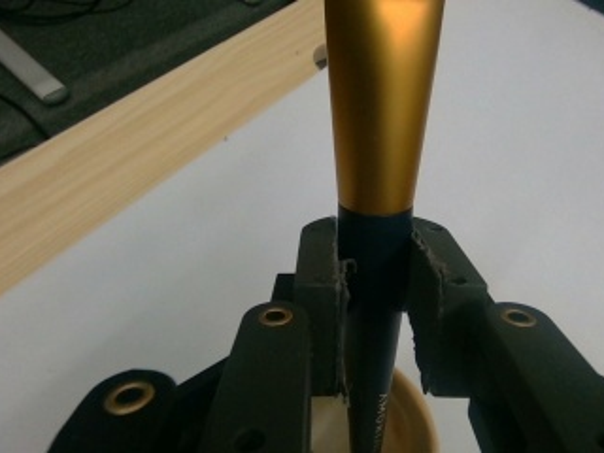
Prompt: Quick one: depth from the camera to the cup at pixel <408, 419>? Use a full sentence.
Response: From the lens, the cup at pixel <408, 419> is about 0.137 m away.

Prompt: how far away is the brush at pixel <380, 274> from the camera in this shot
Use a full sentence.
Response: From where the picture was taken, the brush at pixel <380, 274> is about 0.094 m away.

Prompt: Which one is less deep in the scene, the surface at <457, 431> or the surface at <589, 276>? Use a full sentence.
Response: Between the surface at <457, 431> and the surface at <589, 276>, the lens is nearest to the surface at <457, 431>.

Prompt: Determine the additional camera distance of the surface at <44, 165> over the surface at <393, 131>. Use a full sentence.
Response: Subtracting the depth of the surface at <393, 131> from that of the surface at <44, 165> gives 0.212 m.

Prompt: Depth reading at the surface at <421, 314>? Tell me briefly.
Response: The surface at <421, 314> sits 0.086 m from the camera.

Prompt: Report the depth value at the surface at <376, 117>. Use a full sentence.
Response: Along the camera's viewing axis, the surface at <376, 117> is 0.077 m out.

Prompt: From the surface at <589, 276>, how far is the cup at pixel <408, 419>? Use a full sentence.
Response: Going straight from the surface at <589, 276> to the cup at pixel <408, 419> covers 0.194 m.

